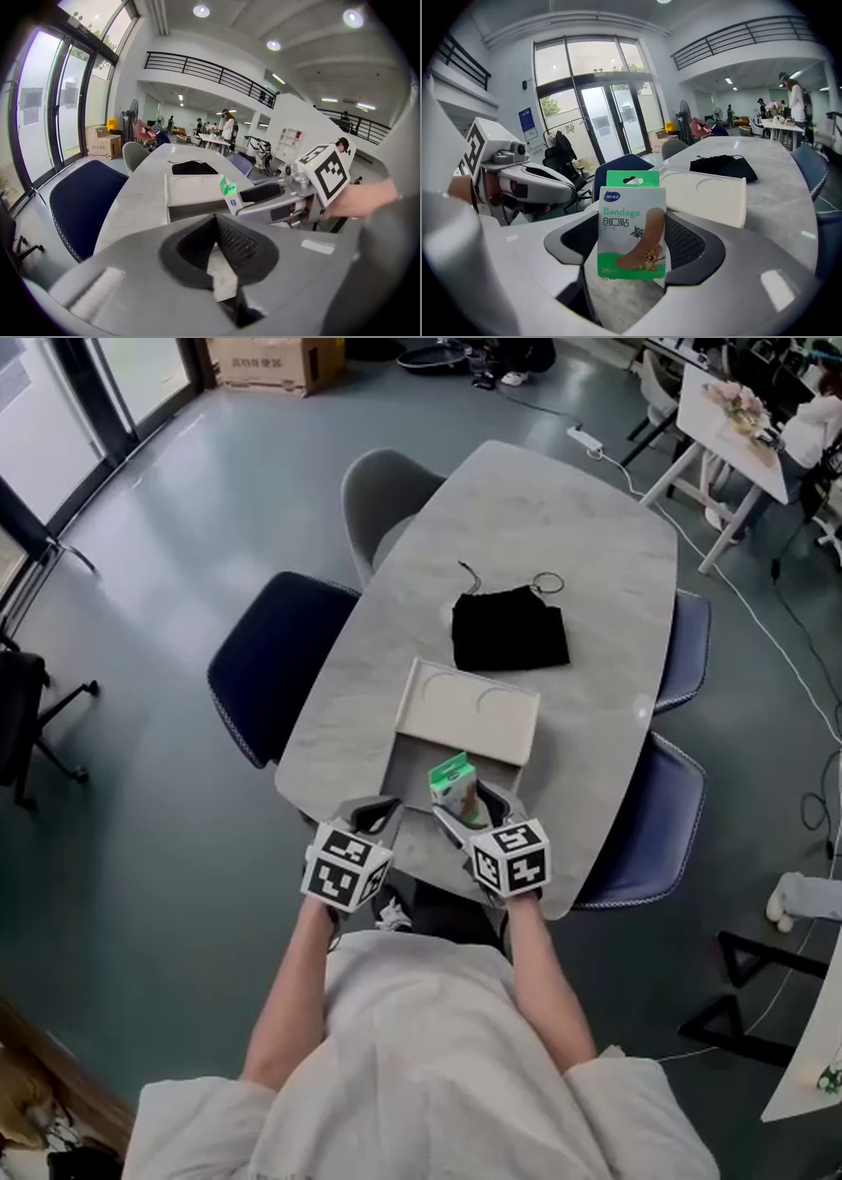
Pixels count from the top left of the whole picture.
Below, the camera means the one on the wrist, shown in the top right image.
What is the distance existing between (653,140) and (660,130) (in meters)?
0.372

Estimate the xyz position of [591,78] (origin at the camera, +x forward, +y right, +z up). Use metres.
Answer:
(1.955, -1.081, 2.246)

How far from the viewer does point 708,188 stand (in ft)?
0.618

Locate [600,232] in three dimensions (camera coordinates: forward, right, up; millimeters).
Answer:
(82, -31, -66)

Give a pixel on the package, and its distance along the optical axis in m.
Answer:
(632, 226), 0.085 m

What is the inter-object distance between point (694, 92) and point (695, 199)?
519.2 centimetres

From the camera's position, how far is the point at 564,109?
190.1cm

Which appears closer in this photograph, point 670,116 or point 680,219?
point 680,219

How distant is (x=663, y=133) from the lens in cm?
286.5

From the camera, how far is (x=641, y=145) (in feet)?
10.057

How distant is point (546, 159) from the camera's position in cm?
140.5

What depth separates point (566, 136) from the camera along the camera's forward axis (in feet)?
6.524

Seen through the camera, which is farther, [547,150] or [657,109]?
[657,109]

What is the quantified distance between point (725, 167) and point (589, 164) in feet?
8.334

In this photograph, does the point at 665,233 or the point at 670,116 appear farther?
the point at 670,116

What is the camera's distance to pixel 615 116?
8.193 ft

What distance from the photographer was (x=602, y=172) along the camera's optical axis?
552 mm

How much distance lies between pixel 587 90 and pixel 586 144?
4.680 feet
